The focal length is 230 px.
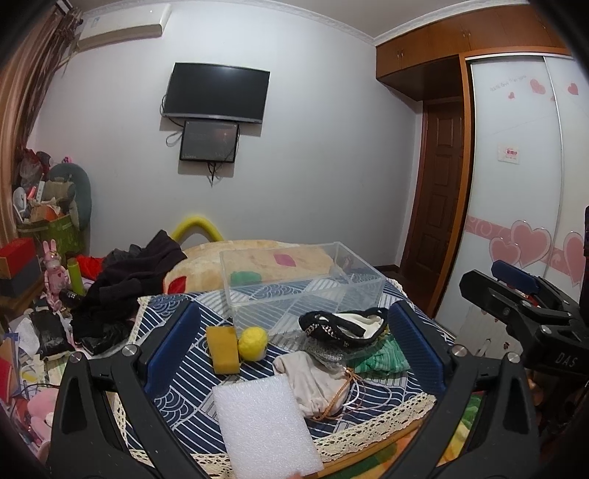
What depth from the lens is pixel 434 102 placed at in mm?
1748

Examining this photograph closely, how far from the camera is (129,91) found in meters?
1.036

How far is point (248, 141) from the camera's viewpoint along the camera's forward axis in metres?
1.518

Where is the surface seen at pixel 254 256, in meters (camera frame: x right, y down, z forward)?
(-0.075, 0.034, 0.422)

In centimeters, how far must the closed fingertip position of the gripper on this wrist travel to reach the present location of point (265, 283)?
31.8

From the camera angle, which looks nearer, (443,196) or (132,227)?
(132,227)

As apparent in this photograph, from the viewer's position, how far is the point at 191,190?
4.822 ft

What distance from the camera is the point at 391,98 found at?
183.7 cm

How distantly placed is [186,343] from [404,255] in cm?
258.5

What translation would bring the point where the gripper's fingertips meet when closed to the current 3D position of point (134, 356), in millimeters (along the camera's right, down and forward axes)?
(-57, 8, -72)

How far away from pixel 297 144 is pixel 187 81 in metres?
0.987

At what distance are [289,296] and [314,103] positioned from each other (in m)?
1.759

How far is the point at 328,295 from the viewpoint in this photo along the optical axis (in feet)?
1.047

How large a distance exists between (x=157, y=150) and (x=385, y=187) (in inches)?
80.69

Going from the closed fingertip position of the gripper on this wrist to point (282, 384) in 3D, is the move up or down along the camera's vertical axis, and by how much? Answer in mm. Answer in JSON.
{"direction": "down", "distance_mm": 110}

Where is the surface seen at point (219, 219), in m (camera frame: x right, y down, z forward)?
(-0.554, -0.141, 1.614)

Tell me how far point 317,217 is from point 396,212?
96.7cm

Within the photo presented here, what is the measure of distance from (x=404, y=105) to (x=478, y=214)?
1557 mm

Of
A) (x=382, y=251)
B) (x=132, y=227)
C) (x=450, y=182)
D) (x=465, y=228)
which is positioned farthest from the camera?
(x=382, y=251)

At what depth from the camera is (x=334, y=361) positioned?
0.240m

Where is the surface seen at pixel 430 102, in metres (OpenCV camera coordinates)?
(1.467, -1.458, 1.785)

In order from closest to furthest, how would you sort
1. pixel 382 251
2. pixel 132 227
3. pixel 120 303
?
pixel 120 303, pixel 132 227, pixel 382 251

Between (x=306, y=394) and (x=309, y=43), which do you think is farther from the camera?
(x=309, y=43)

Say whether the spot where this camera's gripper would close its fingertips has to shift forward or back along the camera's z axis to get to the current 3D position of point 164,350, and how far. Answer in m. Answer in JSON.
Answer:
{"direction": "back", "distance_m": 0.061}

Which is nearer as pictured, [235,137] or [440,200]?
[235,137]

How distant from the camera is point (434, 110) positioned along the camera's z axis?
5.846 feet

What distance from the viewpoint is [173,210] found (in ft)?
4.786
